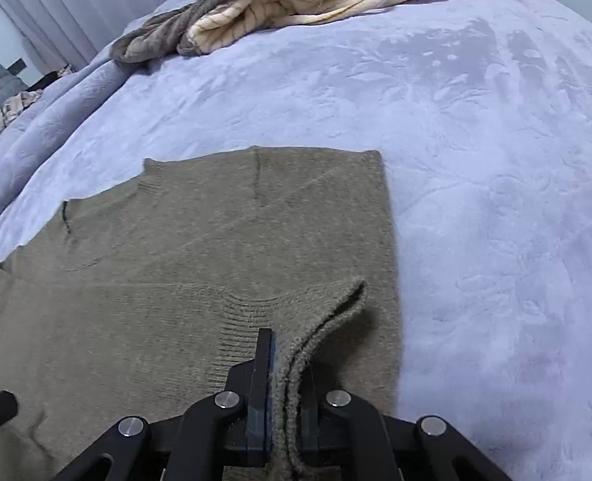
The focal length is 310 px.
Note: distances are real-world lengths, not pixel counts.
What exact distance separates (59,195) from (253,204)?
29.3 centimetres

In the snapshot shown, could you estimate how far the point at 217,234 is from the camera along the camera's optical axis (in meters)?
0.18

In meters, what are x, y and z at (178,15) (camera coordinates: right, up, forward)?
(-0.192, 0.392, 0.404)

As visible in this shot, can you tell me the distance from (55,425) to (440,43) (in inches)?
17.76

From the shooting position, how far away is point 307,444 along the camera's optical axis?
0.06 m

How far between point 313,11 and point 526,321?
1.499 ft

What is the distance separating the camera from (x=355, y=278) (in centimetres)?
13.6

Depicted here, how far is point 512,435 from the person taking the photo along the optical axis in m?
0.08

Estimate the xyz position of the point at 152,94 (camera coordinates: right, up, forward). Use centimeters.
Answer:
(-20.2, 21.4, 37.9)

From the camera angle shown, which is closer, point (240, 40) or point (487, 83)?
point (487, 83)

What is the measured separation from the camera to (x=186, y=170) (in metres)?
0.23

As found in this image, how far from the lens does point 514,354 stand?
10.5 centimetres

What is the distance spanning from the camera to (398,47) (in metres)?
0.25

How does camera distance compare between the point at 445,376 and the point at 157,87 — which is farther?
the point at 157,87

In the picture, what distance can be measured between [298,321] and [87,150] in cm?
38.4

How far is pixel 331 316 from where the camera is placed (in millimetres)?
124

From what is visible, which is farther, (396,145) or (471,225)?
(396,145)

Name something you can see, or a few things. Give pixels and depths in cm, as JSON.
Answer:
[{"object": "grey-brown garment", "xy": [181, 28], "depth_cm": 39.5}]
